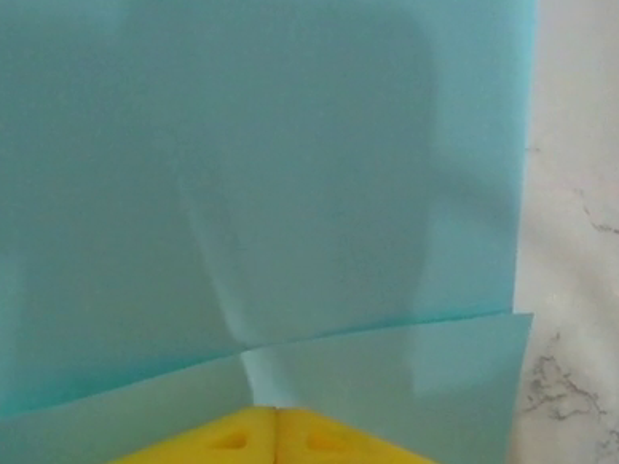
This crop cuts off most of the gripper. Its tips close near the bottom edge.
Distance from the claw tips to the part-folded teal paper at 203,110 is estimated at 50 mm.
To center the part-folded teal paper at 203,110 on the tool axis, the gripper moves 10 mm left and 48 mm up.
